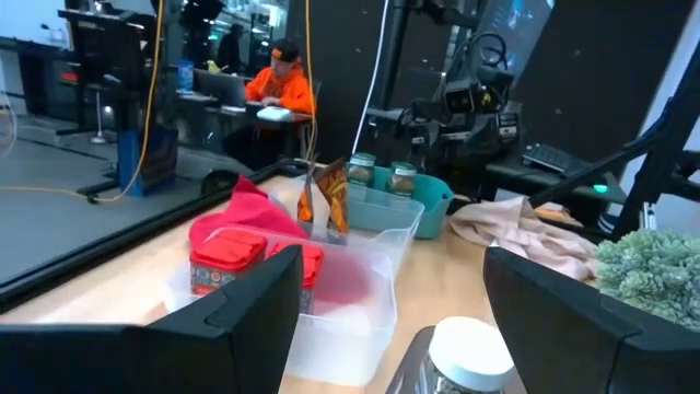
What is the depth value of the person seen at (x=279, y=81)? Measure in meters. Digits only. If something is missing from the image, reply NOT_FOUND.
2.3

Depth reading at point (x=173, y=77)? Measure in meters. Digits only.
2.4

